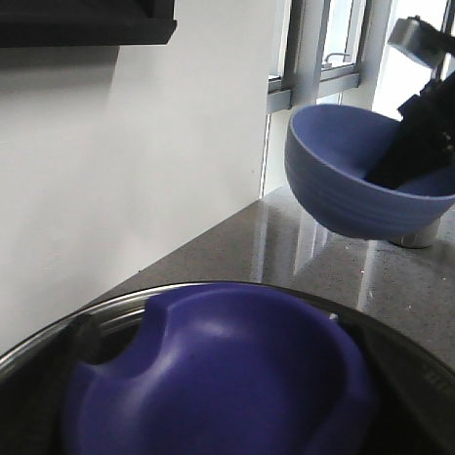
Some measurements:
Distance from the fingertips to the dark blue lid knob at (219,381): 2.1 centimeters.
